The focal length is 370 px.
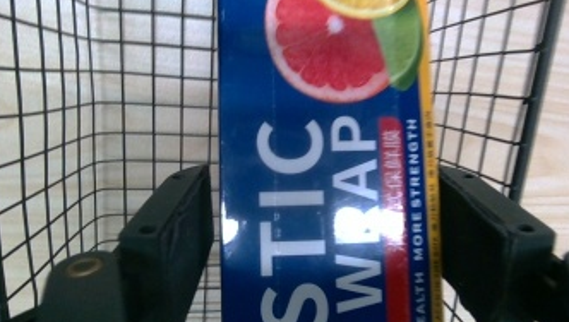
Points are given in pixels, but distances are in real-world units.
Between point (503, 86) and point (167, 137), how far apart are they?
168 millimetres

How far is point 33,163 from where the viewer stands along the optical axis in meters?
0.165

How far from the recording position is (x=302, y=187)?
0.070 meters

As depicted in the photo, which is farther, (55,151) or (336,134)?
(55,151)

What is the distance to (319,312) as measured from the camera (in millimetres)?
68

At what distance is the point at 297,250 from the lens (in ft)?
0.225

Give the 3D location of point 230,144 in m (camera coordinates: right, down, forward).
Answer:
(-0.010, -0.003, 0.070)

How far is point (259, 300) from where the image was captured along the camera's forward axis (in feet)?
0.222

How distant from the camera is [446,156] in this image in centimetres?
19.3

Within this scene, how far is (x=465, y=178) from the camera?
81mm

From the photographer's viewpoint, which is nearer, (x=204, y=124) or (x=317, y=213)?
(x=317, y=213)

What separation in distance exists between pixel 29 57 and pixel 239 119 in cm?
13.6

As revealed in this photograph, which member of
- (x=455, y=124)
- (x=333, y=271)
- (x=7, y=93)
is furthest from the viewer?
(x=455, y=124)

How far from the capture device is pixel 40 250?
17.3cm

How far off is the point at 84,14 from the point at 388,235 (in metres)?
0.152

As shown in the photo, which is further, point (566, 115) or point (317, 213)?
point (566, 115)

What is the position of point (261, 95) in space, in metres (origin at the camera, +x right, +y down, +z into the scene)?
(-0.004, -0.013, 0.071)

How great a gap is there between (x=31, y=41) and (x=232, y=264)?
0.148 metres

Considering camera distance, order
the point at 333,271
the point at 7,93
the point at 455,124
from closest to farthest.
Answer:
1. the point at 333,271
2. the point at 7,93
3. the point at 455,124

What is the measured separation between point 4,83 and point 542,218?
279 millimetres

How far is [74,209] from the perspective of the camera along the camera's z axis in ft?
0.556

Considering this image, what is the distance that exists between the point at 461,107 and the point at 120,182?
6.70 inches

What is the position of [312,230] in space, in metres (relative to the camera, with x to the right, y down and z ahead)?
(0.005, 0.013, 0.069)
